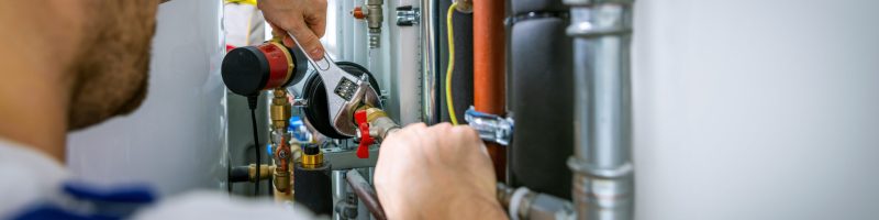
distance from camera to the black cable near column 256, row 140 (cm) ... 113.1
the adjustable wrench depth (cm) ... 102.1
the surface at column 560, row 84/the surface at column 865, row 87 farther from lens ... surface at column 560, row 84
depth order the surface at column 244, row 147 vs the surface at column 702, row 183 - farther ... surface at column 244, row 147
